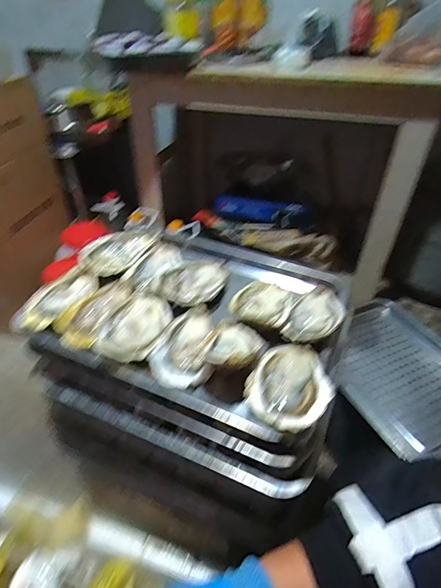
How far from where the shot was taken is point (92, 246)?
1.898ft

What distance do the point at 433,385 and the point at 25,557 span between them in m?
0.803

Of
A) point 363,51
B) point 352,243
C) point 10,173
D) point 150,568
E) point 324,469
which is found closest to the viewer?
point 150,568

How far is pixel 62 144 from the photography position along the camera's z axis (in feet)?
4.124

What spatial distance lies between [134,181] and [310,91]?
717 mm

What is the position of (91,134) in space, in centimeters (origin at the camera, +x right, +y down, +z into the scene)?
(-45.8, -56.6, 128.3)

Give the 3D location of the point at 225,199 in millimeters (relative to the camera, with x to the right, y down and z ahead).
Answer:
(19, -374, 1424)

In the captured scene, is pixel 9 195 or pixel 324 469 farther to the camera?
pixel 9 195

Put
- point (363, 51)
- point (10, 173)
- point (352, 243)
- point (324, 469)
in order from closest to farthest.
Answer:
point (324, 469)
point (10, 173)
point (363, 51)
point (352, 243)

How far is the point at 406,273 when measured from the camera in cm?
146.1

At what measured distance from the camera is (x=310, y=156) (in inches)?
59.49

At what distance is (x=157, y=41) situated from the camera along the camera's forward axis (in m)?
1.091

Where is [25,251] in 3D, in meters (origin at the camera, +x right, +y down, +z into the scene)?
(-0.628, -0.138, 1.165)

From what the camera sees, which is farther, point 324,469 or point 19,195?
point 19,195

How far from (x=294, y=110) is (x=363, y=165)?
55.2cm

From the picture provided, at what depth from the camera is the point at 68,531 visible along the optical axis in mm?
552

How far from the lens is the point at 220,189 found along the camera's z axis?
1.817 metres

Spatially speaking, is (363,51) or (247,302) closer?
(247,302)

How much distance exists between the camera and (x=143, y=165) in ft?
4.224

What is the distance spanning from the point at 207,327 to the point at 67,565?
1.430ft

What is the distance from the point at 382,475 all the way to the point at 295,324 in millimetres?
703

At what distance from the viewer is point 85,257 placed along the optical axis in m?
0.557

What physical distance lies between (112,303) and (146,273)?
0.274ft
